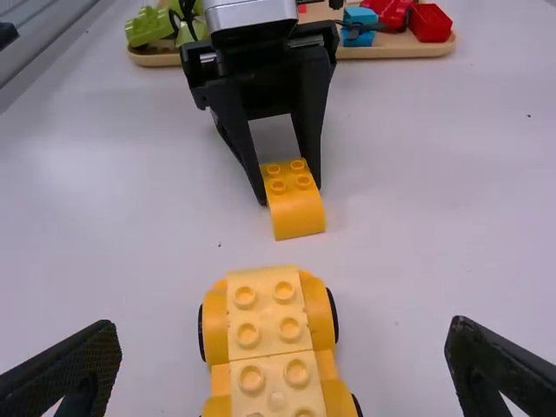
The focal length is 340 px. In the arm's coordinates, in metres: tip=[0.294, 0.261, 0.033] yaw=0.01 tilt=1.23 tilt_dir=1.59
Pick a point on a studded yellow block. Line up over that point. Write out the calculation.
Studded yellow block: at (294, 200)
Going straight down, the gripper lands at: (283, 379)
Offset right in the image ≈ 0.007 m
Offset up in the image ≈ 0.108 m
Image right, in the arm's axes = (cos(yaw), sin(yaw)) = (cos(0.01), sin(0.01)) = (1.000, 0.010)
Image up, in the arm's axes = (-sin(yaw), cos(yaw)) = (-0.010, 1.000)
Move = offset right · image right + offset up · image up = 0.007 · (1.000, 0.010) + 0.108 · (-0.010, 1.000) = (0.006, 0.108) m
New position = tip + move = (0.294, 0.261) + (0.006, 0.108) = (0.300, 0.369) m
Distance to move = √(0.006² + 0.108²) = 0.108 m
Lined up before the move (within 0.02 m)? 0.108 ≥ 0.02, so no
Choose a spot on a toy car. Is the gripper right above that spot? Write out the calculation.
Toy car: at (269, 332)
Going straight down, the gripper lands at: (283, 379)
Offset right in the image ≈ -0.005 m
Offset up in the image ≈ 0.017 m
Image right, in the arm's axes = (cos(yaw), sin(yaw)) = (cos(0.01), sin(0.01)) = (1.000, 0.010)
Image up, in the arm's axes = (-sin(yaw), cos(yaw)) = (-0.010, 1.000)
Move = offset right · image right + offset up · image up = -0.005 · (1.000, 0.010) + 0.017 · (-0.010, 1.000) = (-0.005, 0.017) m
New position = tip + move = (0.294, 0.261) + (-0.005, 0.017) = (0.289, 0.278) m
Distance to move = √((-0.005)² + 0.017²) = 0.018 m
Lined up (within 0.02 m)? 0.018 < 0.02, so yes
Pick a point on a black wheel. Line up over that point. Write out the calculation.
Black wheel: at (336, 327)
Going straight down, the gripper lands at: (283, 379)
Offset right in the image ≈ 0.024 m
Offset up in the image ≈ 0.029 m
Image right, in the arm's axes = (cos(yaw), sin(yaw)) = (cos(0.01), sin(0.01)) = (1.000, 0.010)
Image up, in the arm's axes = (-sin(yaw), cos(yaw)) = (-0.010, 1.000)
Move = offset right · image right + offset up · image up = 0.024 · (1.000, 0.010) + 0.029 · (-0.010, 1.000) = (0.024, 0.029) m
New position = tip + move = (0.294, 0.261) + (0.024, 0.029) = (0.318, 0.290) m
Distance to move = √(0.024² + 0.029²) = 0.038 m
Lined up before the move (within 0.02 m)? 0.038 ≥ 0.02, so no
